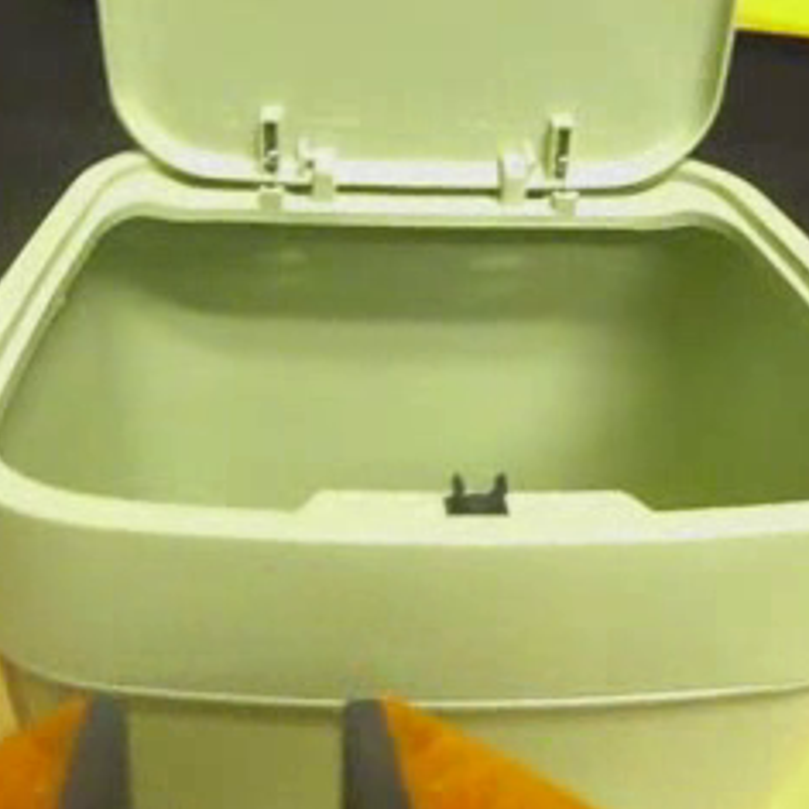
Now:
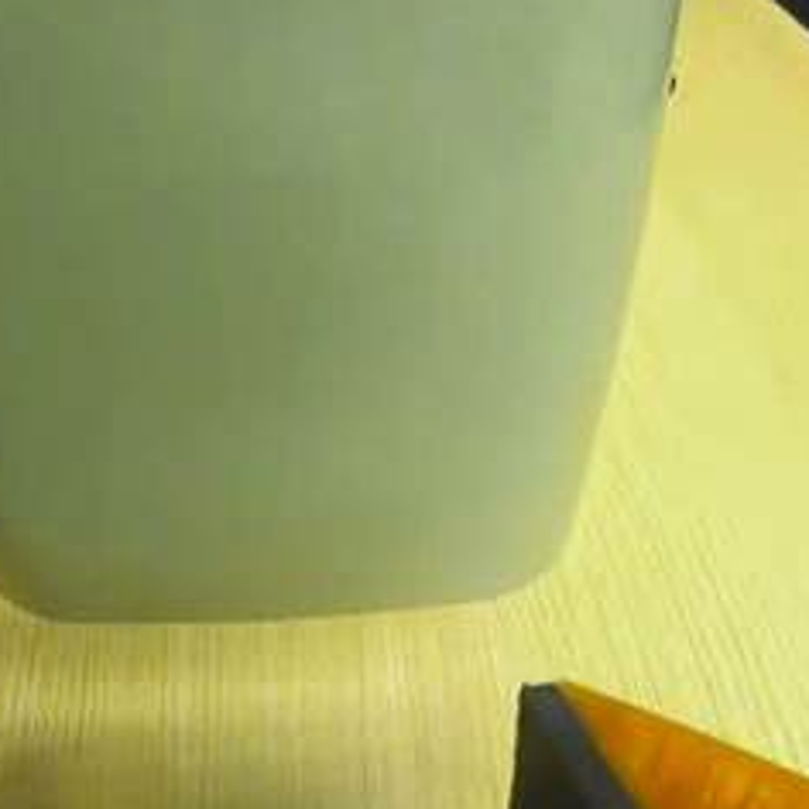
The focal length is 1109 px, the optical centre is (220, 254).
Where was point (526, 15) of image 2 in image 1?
[703, 802]
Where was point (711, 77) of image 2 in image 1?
hidden
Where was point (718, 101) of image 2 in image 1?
hidden
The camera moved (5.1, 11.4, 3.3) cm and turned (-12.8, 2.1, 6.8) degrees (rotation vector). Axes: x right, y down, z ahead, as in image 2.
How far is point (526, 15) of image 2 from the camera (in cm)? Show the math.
Match in image 1: (703, 802)
Lens distortion: too large to triangulate
Depth ~ 17.5 cm
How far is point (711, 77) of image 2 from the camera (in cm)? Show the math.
Match in image 1: hidden, so can't triangulate
Depth ~ 49.9 cm
